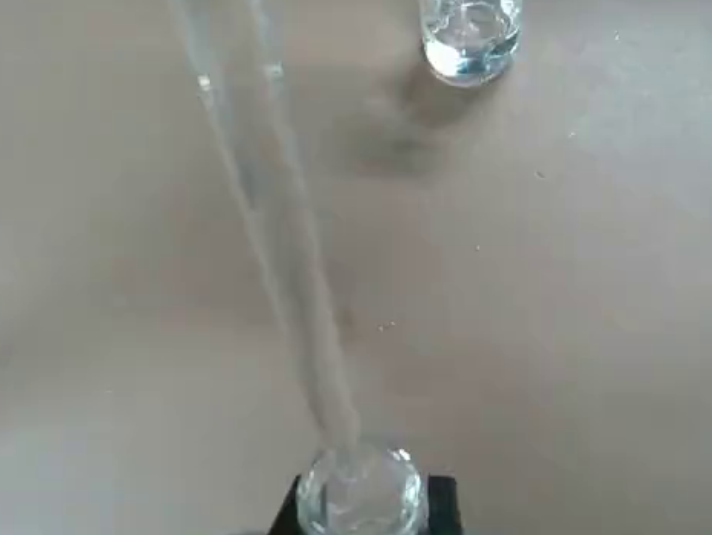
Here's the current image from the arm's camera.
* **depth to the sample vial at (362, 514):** 12 centimetres
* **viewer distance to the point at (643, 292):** 30 centimetres
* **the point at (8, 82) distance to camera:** 42 centimetres
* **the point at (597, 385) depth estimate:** 29 centimetres
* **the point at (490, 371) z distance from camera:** 30 centimetres
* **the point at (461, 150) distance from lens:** 35 centimetres
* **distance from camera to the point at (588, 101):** 34 centimetres
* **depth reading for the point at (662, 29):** 35 centimetres
